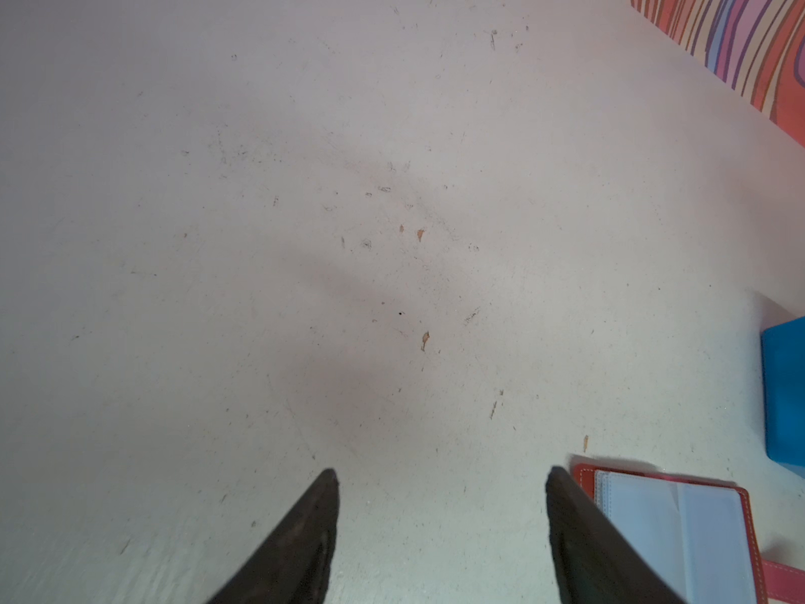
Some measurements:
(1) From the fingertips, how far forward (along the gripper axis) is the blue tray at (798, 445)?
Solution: About 0.118 meters.
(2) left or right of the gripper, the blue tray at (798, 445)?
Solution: Right.
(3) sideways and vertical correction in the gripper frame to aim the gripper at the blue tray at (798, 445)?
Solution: Right by 0.272 meters, down by 0.123 meters.
